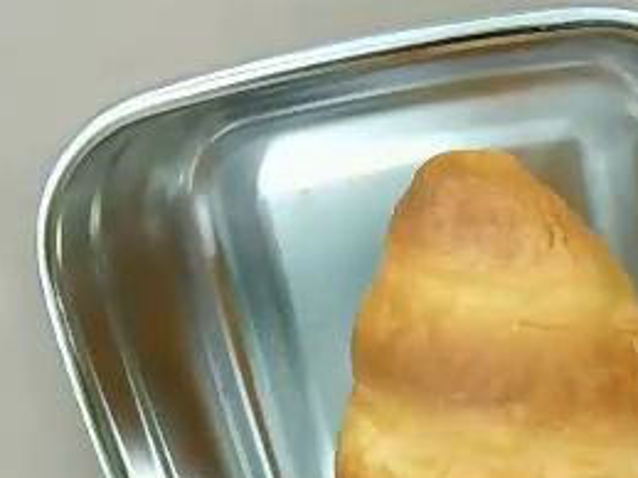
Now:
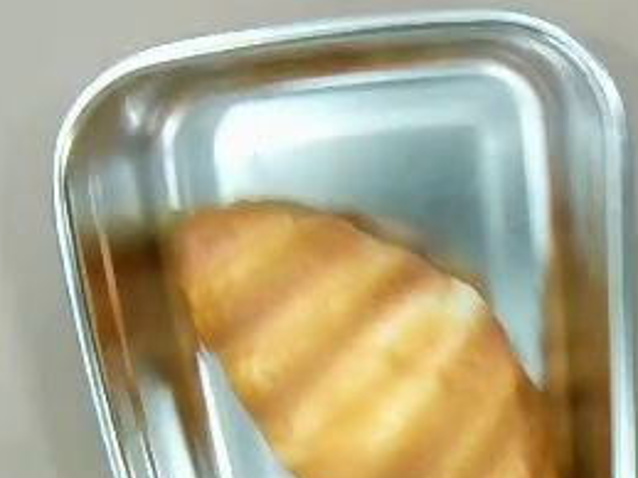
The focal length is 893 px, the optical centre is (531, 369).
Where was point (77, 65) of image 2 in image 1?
[94, 98]
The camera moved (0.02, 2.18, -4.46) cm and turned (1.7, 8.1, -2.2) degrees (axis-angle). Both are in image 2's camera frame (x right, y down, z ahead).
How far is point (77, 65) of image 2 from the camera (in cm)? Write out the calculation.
In image 1: (94, 98)
Lens distortion: too large to triangulate
Depth by eye ≈ 21.8 cm
